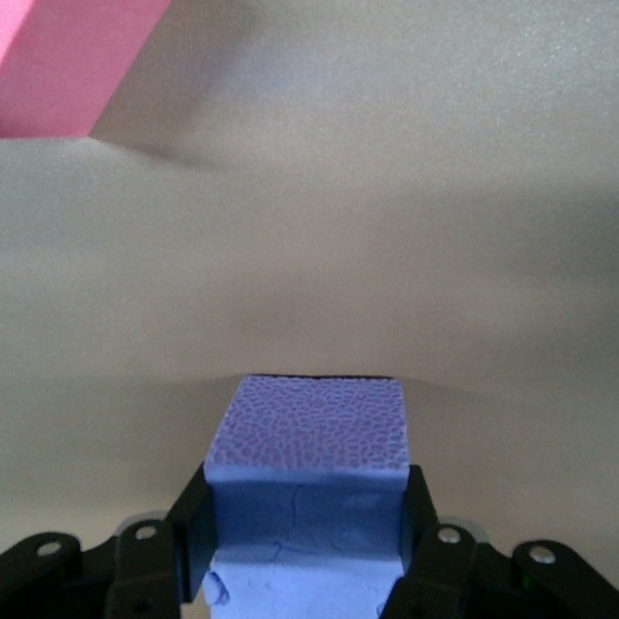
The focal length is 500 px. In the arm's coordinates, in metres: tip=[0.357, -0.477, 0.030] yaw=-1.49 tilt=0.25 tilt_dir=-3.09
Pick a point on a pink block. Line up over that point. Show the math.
Pink block: pixel (16, 67)
Where the gripper would land: (310, 504)
Error right in the picture: about -0.058 m
Error up in the picture: about 0.129 m
Picture right, in the arm's axes = (cos(yaw), sin(yaw)) = (cos(-1.49), sin(-1.49)) = (0.081, -0.997)
Picture up, in the arm's axes = (-sin(yaw), cos(yaw)) = (0.997, 0.081)
Move = error right * picture right + error up * picture up = -0.058 * (0.081, -0.997) + 0.129 * (0.997, 0.081) = (0.124, 0.068) m
Target = tip + move = (0.357, -0.477) + (0.124, 0.068) = (0.481, -0.409) m
Length of the move = sqrt(0.124^2 + 0.068^2) = 0.141 m
Already lined up (within 0.02 m)? 0.141 >= 0.02, so no
